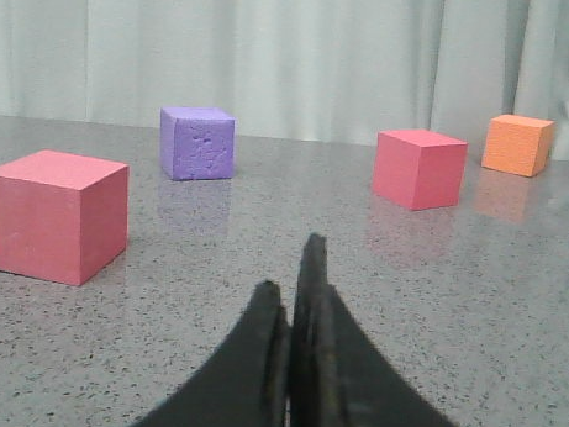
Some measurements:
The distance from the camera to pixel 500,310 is 37.8cm.
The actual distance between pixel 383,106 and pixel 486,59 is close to 14.2cm.
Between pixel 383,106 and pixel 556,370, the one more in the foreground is pixel 556,370.
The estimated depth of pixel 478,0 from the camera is 73.0cm.
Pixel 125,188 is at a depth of 39.8cm.
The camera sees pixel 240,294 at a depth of 37.0cm.
